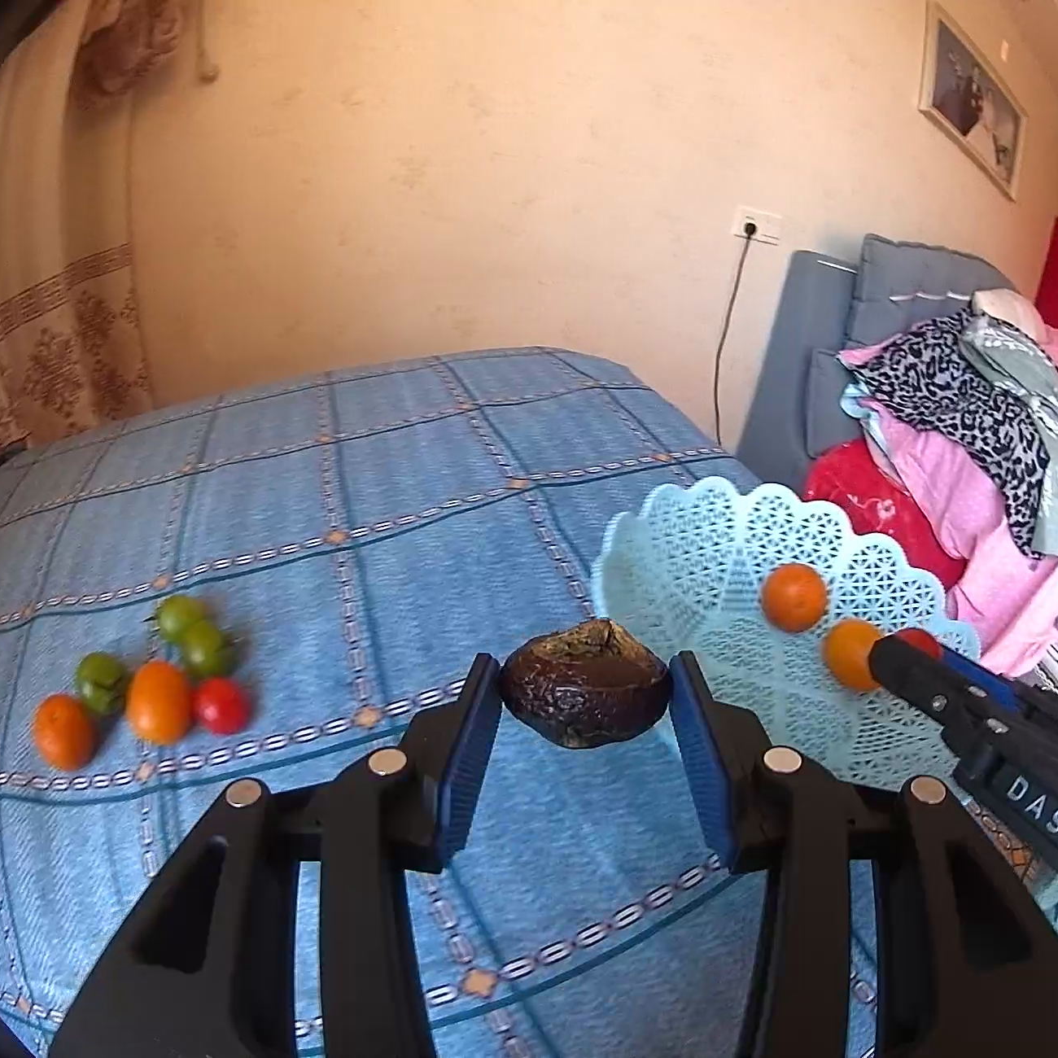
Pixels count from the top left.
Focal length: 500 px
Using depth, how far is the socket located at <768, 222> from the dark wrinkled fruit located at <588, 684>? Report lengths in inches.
That's roughly 58.9 inches.

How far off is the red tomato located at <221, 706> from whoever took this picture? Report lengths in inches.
Its depth is about 6.8 inches.

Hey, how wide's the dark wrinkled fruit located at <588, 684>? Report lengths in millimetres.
Roughly 37 millimetres.

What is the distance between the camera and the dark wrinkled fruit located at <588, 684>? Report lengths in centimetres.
Roughly 10.6 centimetres.

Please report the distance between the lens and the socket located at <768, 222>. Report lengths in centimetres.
About 115.0 centimetres.

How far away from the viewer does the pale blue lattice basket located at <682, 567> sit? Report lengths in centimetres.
27.2 centimetres, roughly.

